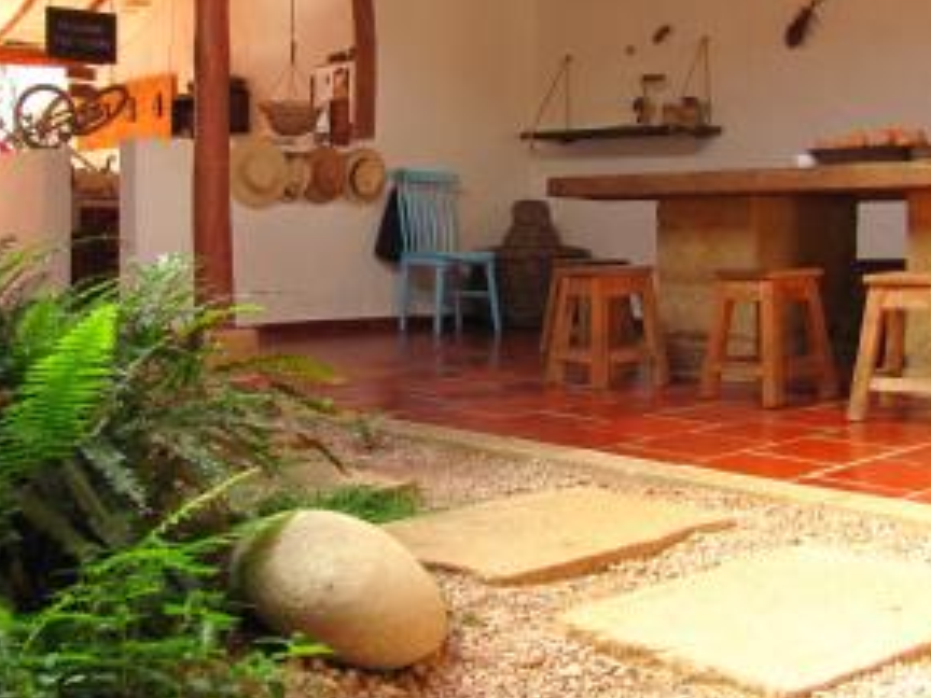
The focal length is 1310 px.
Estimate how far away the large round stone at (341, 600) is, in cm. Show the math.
Opposite edges: (239, 542), (445, 643)
Actual size ≈ 31.0 cm
Size in the image = √((445 − 239)² + (643 − 542)²) = 229 px
Distance from the camera = focal length × actual size / size in the image = 1310 × 31.0 / 229 = 177.3 cm
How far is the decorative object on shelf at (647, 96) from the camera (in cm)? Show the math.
Opposite edges: (652, 73), (645, 125)
Actual size ≈ 31.8 cm
Size in the image = √((652 − 645)² + (125 − 73)²) = 52 px
Distance from the camera = focal length × actual size / size in the image = 1310 × 31.8 / 52 = 801.1 cm
